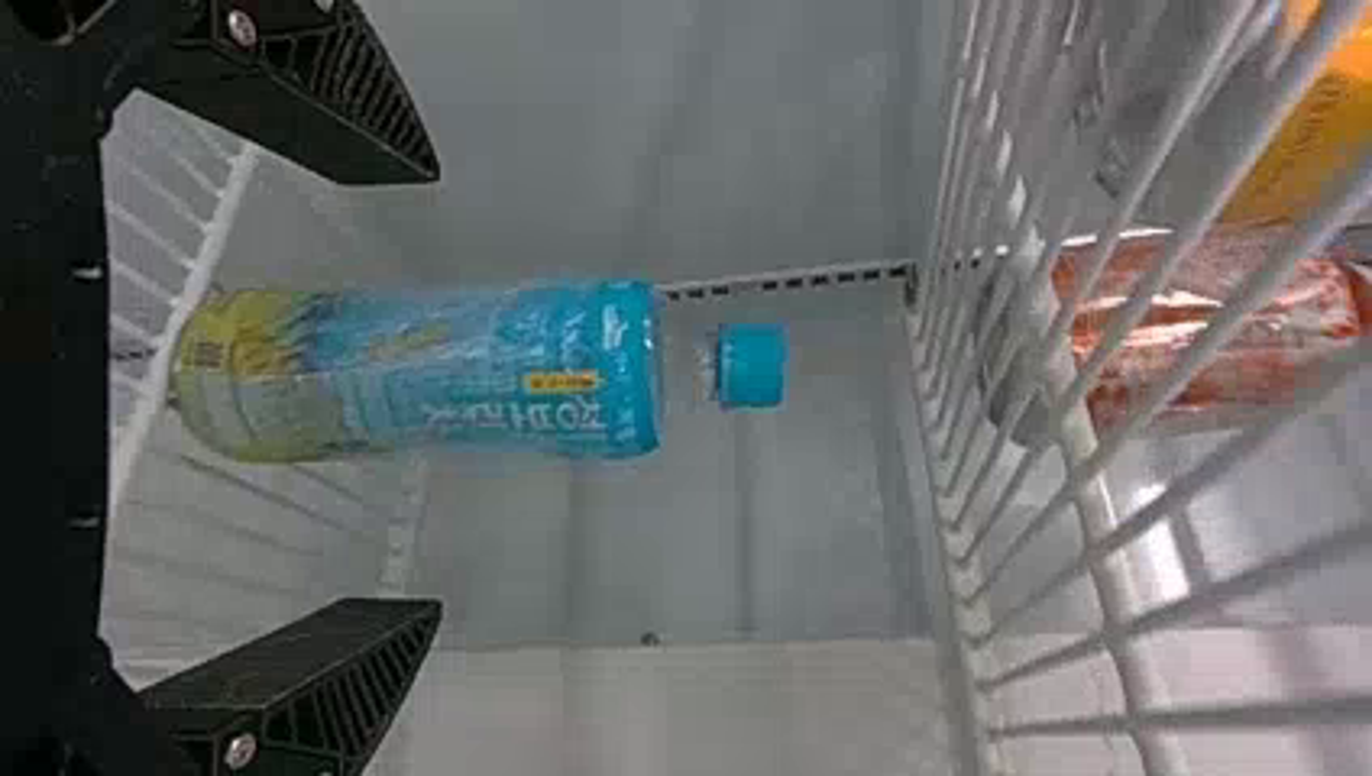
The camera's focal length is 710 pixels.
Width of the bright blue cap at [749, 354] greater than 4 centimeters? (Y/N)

N

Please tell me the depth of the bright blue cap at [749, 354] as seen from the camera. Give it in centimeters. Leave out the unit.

23.7

